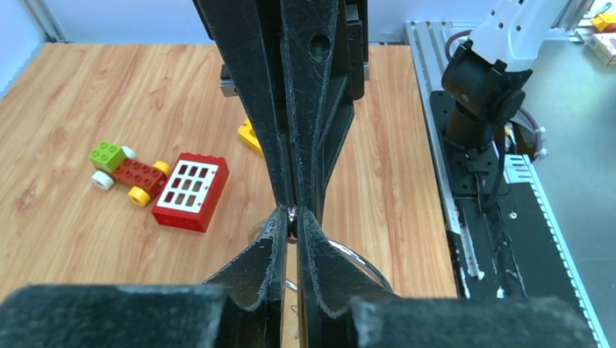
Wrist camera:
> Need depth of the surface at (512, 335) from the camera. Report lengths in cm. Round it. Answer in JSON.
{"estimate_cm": 3}
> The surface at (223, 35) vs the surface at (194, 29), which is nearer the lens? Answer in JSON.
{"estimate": "surface at (223, 35)"}
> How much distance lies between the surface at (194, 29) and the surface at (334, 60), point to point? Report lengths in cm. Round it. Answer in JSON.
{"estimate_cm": 69}
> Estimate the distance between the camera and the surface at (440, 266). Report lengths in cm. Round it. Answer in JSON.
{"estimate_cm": 44}
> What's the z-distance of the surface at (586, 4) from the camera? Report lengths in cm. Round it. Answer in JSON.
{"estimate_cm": 69}
